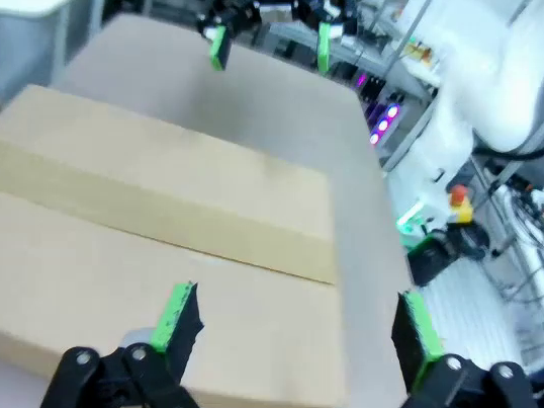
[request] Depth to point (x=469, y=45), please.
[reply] The distance between the lens and point (x=469, y=45) is 1500 millimeters.
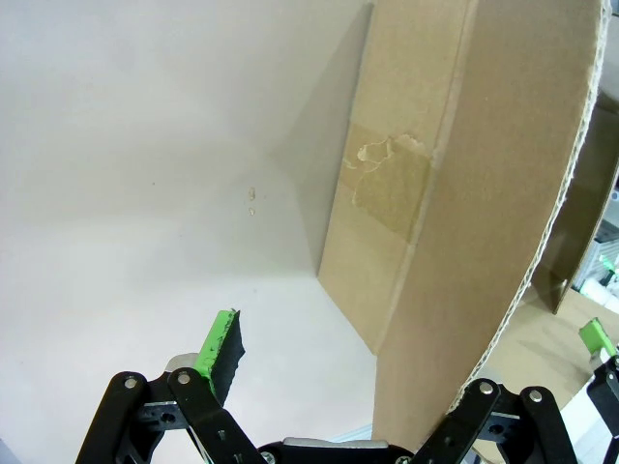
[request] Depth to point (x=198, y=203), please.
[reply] The distance between the lens and point (x=198, y=203) is 245 millimeters.
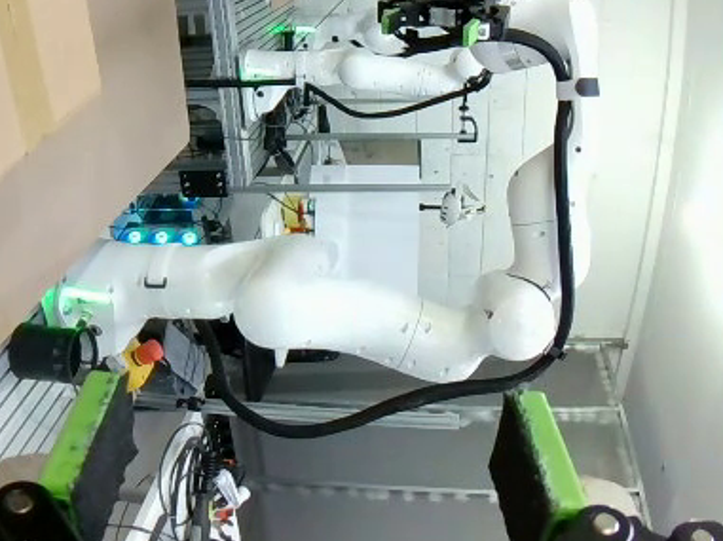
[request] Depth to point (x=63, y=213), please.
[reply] The distance between the lens and point (x=63, y=213) is 724 millimeters.
